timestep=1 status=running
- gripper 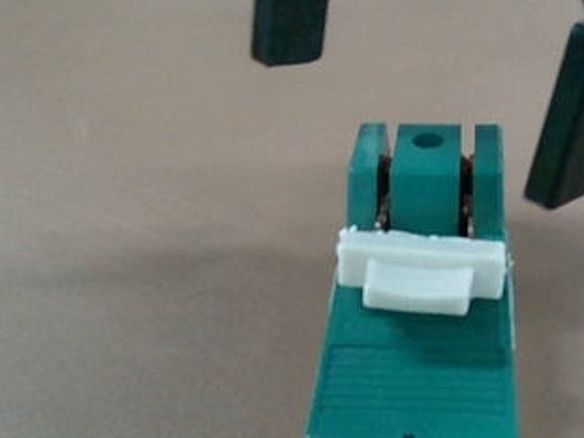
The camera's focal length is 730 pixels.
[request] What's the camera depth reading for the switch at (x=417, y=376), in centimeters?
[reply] 15 cm
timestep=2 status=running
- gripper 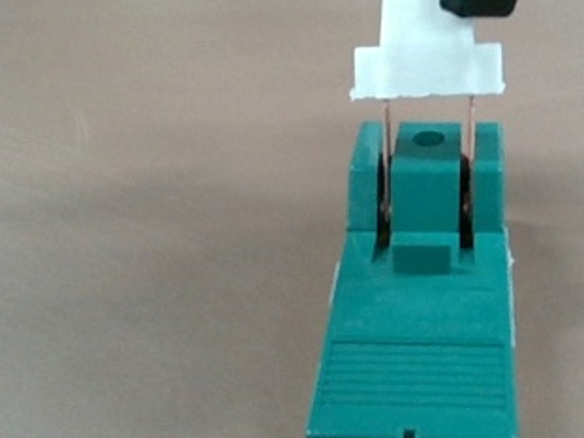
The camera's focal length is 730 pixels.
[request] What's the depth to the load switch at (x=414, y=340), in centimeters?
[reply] 16 cm
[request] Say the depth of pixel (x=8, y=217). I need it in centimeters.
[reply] 29 cm
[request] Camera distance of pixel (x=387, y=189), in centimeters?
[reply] 20 cm
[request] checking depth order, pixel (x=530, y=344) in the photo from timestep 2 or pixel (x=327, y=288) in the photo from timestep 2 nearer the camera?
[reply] pixel (x=530, y=344) in the photo from timestep 2
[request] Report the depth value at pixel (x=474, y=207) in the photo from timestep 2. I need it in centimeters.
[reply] 19 cm
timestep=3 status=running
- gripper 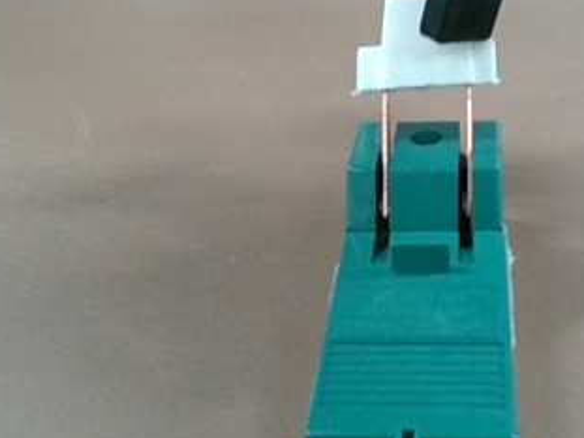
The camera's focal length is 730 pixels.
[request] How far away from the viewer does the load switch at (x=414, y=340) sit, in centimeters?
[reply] 16 cm
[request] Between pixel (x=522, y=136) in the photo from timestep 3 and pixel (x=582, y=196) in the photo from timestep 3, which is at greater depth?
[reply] pixel (x=522, y=136) in the photo from timestep 3
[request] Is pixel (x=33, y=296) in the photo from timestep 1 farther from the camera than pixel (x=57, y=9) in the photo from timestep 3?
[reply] nope
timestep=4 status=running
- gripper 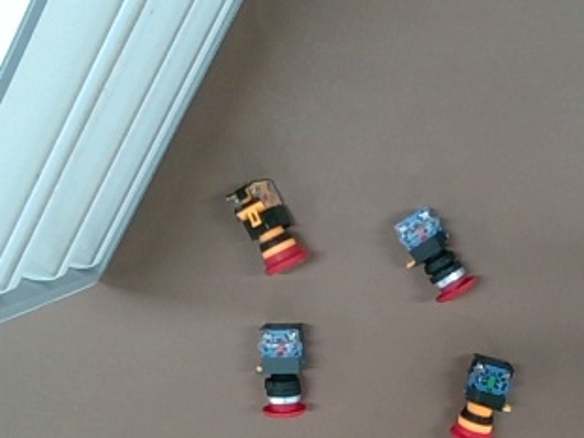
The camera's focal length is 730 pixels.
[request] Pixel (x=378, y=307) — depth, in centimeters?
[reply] 63 cm
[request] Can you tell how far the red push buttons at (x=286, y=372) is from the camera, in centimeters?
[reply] 62 cm
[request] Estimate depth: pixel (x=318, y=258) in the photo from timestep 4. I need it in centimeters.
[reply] 63 cm
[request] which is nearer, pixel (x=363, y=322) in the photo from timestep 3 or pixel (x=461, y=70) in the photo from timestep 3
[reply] pixel (x=363, y=322) in the photo from timestep 3
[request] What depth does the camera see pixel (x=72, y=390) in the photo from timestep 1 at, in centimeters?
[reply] 21 cm
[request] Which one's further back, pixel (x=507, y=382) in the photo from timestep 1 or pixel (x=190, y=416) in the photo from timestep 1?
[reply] pixel (x=190, y=416) in the photo from timestep 1
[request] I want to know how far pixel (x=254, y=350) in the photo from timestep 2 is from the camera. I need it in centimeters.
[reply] 21 cm
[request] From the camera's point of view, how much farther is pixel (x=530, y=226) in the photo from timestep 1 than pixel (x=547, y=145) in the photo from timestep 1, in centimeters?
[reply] 7 cm
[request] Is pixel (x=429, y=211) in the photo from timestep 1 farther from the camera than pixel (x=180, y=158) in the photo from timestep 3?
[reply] nope
